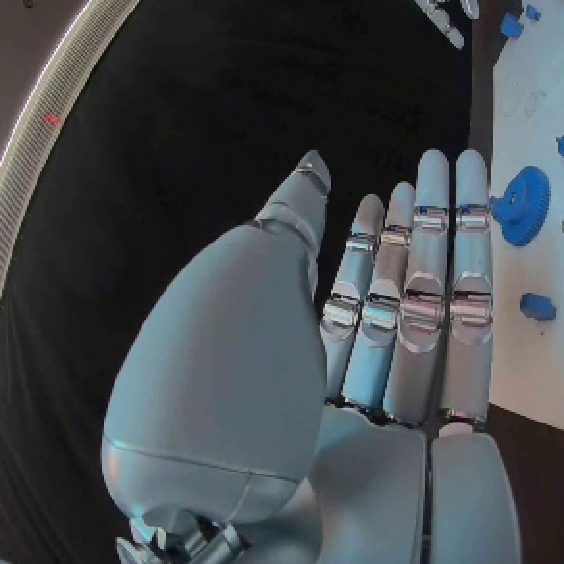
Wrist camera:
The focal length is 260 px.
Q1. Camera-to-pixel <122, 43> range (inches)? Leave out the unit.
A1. 29.6

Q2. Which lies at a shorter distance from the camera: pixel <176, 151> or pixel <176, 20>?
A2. pixel <176, 151>

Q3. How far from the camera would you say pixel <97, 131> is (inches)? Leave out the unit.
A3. 26.9

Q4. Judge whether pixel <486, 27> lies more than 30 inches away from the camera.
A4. no

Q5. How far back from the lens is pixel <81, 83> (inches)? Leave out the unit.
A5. 30.1

